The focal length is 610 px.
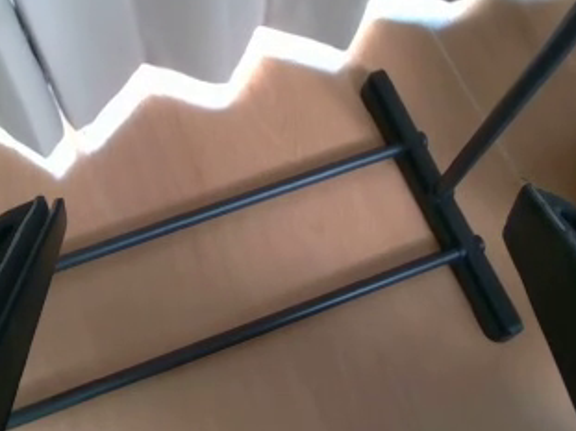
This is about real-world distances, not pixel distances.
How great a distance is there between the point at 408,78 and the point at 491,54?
5.73 inches

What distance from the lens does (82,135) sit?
83.7 cm

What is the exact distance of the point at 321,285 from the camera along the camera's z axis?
0.788 m

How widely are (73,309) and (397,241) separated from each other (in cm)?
43.2

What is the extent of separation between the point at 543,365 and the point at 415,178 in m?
0.289

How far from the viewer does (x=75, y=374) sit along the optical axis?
0.710 m

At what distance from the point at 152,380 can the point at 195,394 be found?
0.055 m

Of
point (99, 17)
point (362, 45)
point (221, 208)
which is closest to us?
point (99, 17)

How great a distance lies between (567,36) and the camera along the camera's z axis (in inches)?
20.93

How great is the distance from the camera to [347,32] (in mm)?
882

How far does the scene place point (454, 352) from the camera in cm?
77.1

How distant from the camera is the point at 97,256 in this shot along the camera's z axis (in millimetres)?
757

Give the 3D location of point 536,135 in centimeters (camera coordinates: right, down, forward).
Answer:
(36.0, -11.5, 91.6)

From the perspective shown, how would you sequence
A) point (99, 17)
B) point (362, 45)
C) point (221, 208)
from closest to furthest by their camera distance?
1. point (99, 17)
2. point (221, 208)
3. point (362, 45)

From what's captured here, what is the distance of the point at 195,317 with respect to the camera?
2.472ft

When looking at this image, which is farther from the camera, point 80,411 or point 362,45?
point 362,45

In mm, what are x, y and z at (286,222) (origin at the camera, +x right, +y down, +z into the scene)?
(-3, 11, 819)

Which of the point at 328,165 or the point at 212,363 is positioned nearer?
the point at 212,363

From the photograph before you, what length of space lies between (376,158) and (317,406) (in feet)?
1.133

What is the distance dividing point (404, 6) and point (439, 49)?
0.088 meters

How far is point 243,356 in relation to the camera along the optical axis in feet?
2.428

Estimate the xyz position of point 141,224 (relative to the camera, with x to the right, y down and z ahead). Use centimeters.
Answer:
(-19.5, 1.3, 79.8)

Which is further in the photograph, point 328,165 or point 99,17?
point 328,165
